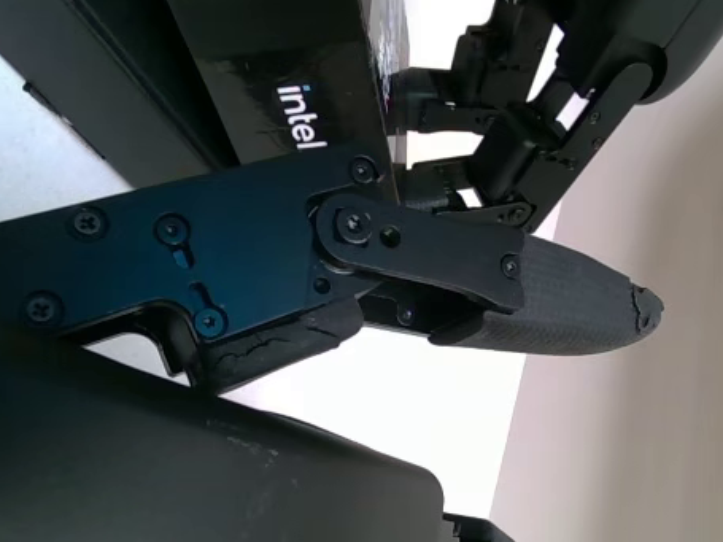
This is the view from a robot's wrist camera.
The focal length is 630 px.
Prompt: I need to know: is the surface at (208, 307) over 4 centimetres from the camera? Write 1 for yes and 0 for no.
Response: 1

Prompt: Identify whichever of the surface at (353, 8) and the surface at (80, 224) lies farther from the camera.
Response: the surface at (353, 8)

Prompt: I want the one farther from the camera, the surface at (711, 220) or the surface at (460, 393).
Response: the surface at (711, 220)

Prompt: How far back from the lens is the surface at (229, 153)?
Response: 17.9 centimetres

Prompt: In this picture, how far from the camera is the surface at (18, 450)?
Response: 5.5 centimetres

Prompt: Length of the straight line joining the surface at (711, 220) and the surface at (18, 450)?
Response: 72.2 centimetres

